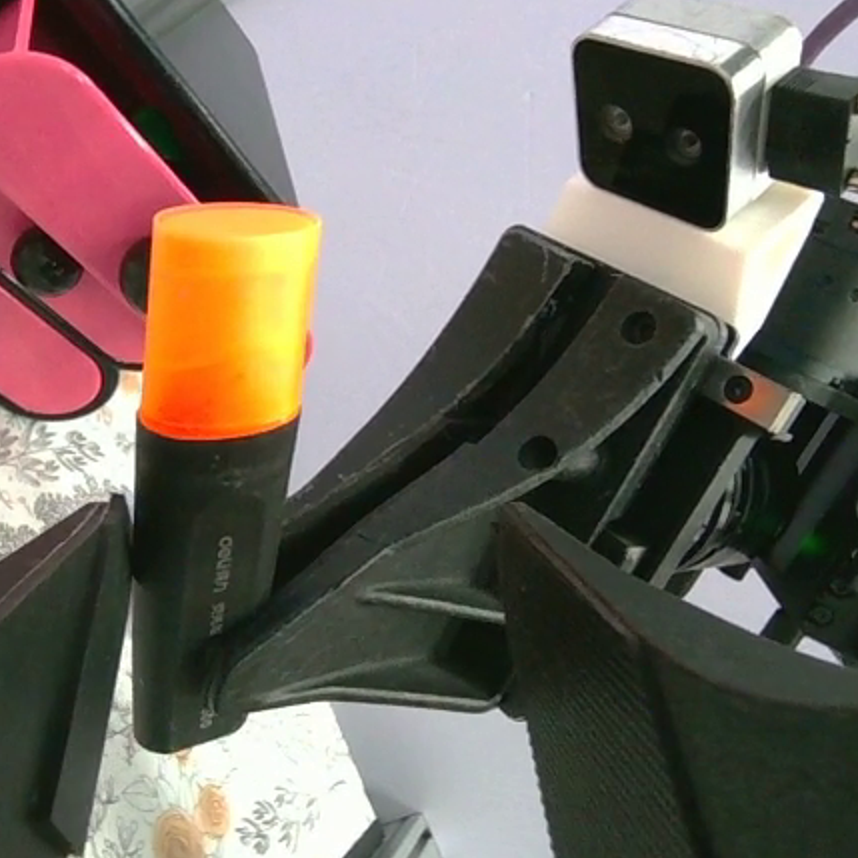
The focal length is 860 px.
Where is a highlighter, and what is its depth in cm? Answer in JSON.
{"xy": [233, 265], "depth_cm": 12.3}
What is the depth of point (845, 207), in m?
0.228
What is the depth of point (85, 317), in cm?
40.8
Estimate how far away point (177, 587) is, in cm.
14.7
